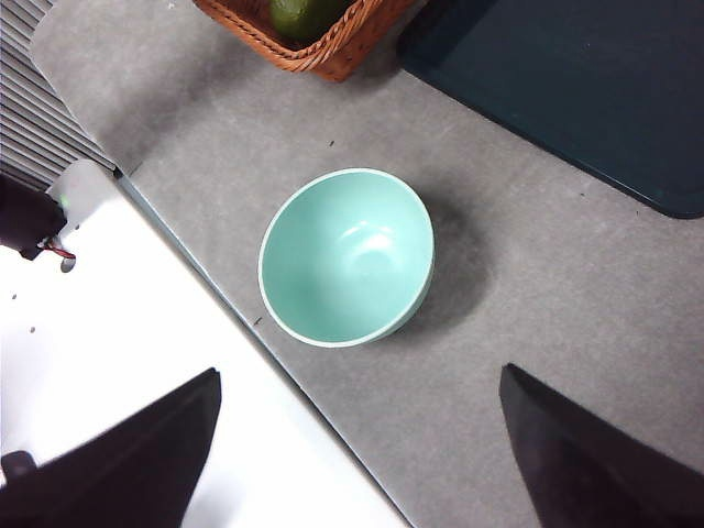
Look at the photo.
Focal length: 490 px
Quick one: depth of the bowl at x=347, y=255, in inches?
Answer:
14.6 in
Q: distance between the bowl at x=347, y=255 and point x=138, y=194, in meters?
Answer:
0.253 m
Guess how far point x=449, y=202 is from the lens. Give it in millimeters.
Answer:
359 mm
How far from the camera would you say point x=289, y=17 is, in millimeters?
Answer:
434 mm
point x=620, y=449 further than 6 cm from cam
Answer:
Yep
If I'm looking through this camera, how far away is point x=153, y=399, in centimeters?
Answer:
39.7 cm
